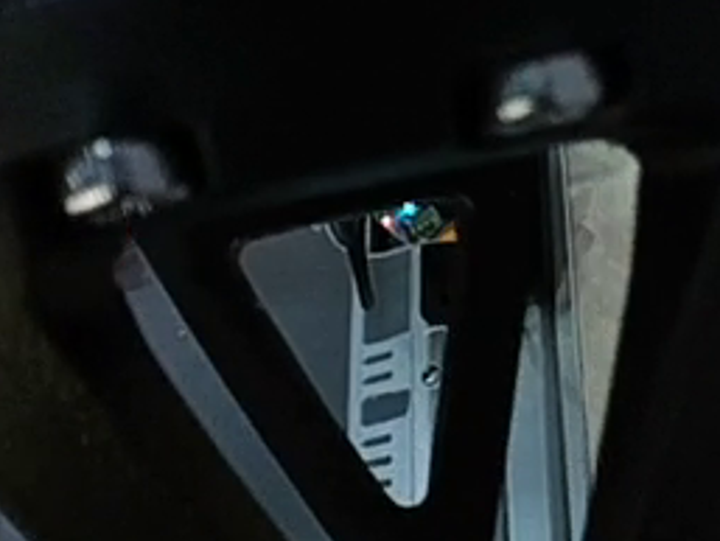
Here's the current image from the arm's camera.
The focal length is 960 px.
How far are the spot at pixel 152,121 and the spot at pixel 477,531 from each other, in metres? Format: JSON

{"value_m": 0.111}

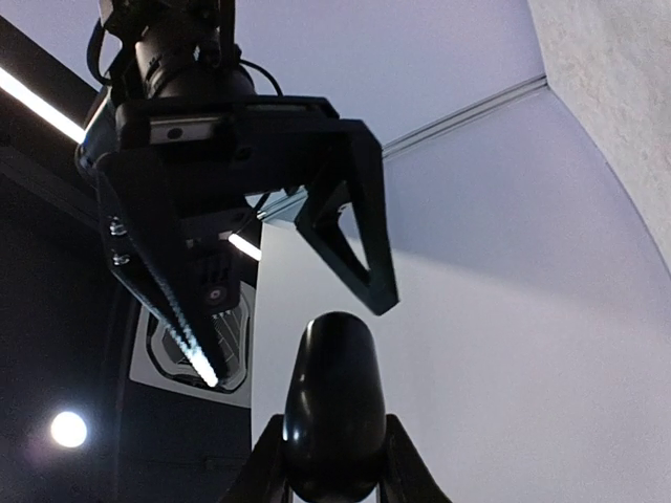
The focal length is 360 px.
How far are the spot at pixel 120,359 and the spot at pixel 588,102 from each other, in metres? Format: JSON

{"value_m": 2.690}

